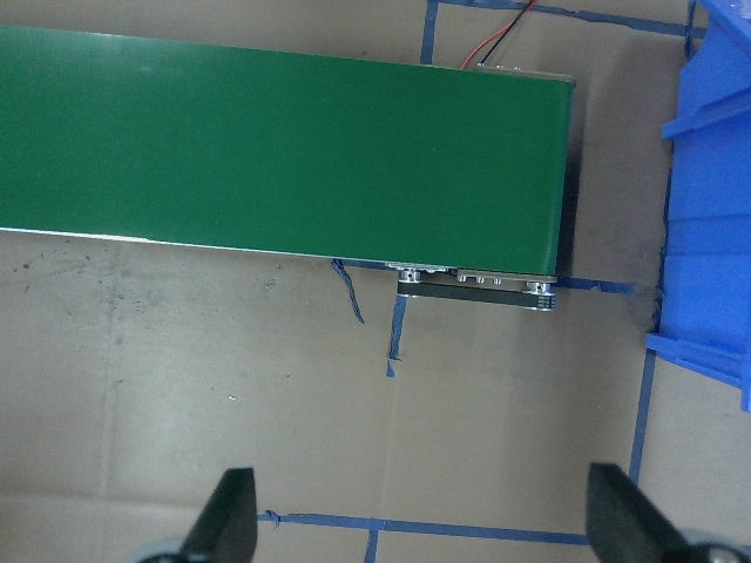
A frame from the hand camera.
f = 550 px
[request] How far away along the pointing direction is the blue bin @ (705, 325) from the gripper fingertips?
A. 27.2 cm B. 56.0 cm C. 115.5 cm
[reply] A. 27.2 cm
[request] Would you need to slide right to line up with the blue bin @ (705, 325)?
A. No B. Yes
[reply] B. Yes
